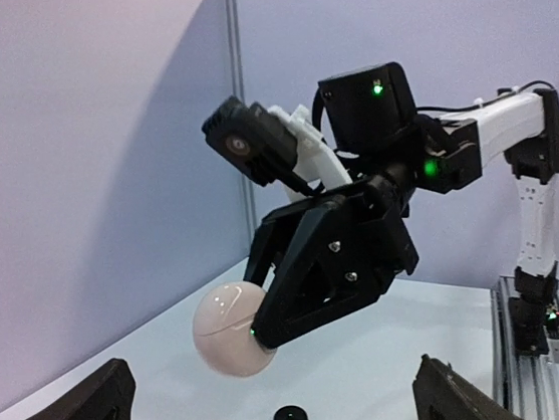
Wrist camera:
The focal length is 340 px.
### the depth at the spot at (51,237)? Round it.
52 cm

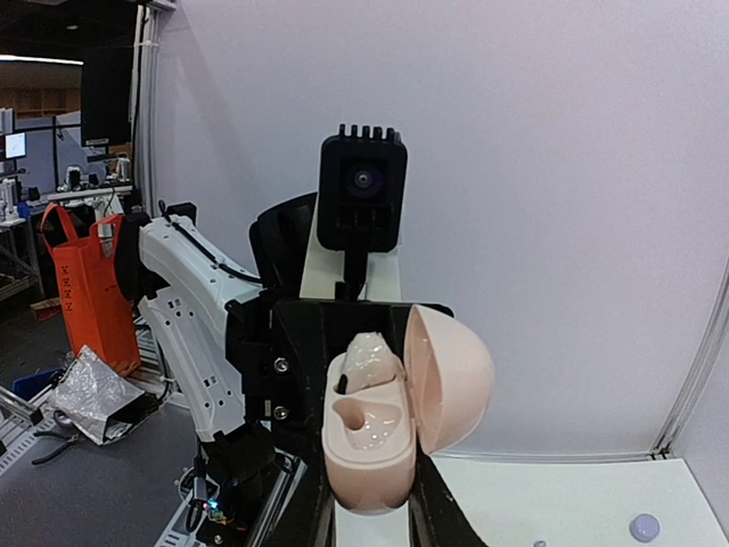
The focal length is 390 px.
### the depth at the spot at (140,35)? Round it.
48 cm

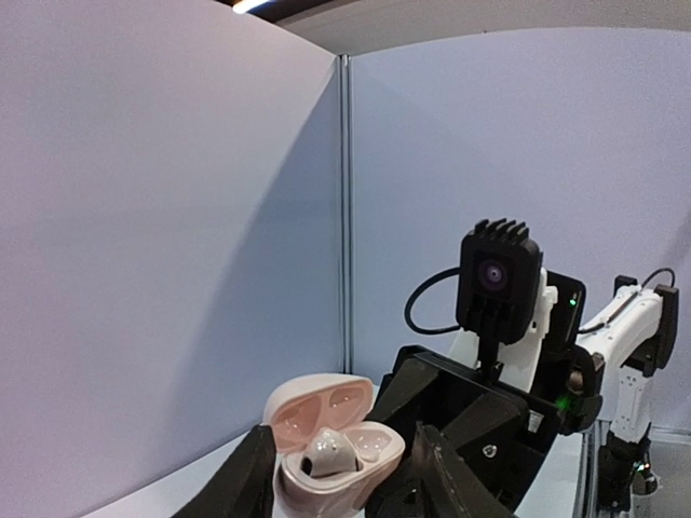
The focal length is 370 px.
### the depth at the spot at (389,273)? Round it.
100 cm

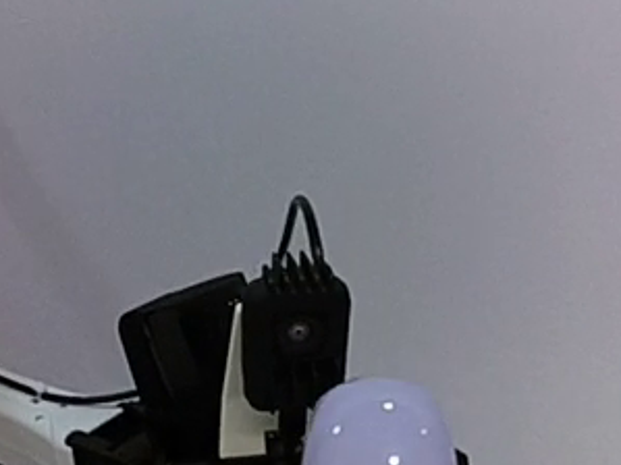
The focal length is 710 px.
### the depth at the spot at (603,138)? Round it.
60 cm

